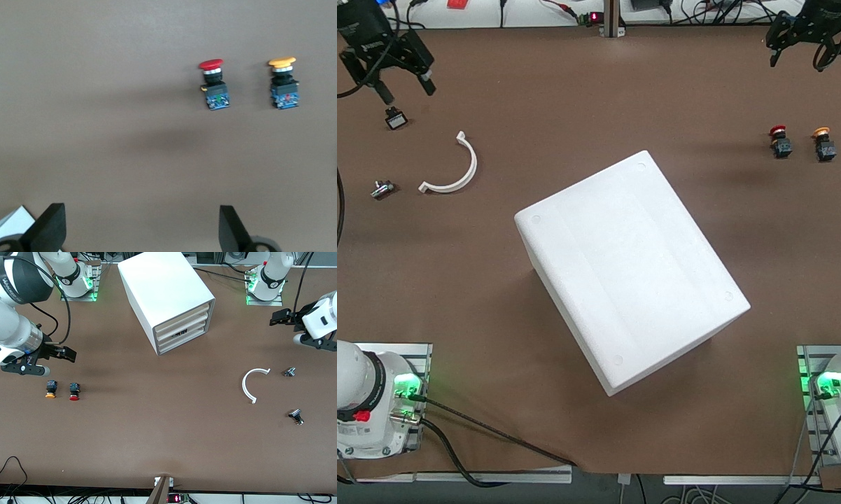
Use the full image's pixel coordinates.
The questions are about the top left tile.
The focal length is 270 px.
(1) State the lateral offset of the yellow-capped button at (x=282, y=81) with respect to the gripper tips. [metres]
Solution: Approximately 0.205 m right.
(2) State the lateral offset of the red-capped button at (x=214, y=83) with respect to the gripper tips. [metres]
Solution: Approximately 0.098 m right.
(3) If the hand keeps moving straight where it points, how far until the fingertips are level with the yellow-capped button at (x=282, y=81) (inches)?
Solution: 10.4 in or so.
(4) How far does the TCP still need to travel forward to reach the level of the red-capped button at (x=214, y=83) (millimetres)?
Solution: Looks like 271 mm.
